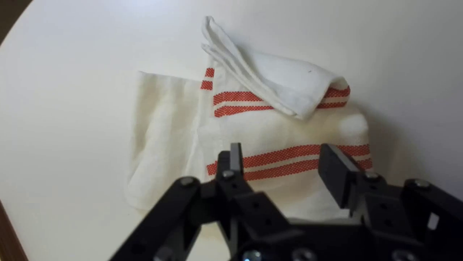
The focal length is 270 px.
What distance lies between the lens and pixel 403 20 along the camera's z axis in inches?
8.96

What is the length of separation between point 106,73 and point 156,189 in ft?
0.501

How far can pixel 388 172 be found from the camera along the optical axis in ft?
0.772

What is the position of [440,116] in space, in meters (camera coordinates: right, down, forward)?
(0.175, -0.013, 0.222)

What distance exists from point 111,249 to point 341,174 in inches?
11.97

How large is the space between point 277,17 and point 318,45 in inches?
1.94

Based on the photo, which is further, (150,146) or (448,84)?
(150,146)

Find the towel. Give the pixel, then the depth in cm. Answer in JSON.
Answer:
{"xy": [282, 131], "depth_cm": 21.6}

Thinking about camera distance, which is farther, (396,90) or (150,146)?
(150,146)

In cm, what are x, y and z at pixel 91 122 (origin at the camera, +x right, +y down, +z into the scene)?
(-17.3, -1.2, 32.8)

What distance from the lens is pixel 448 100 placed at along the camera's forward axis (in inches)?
8.68

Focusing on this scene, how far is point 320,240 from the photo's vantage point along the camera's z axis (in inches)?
3.47

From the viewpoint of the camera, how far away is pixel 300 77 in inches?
8.22

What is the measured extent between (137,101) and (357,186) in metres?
0.236

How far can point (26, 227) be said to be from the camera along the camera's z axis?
0.369 meters

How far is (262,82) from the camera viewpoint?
22.3cm

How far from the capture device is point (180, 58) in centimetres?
28.9

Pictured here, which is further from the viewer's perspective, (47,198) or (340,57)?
(47,198)
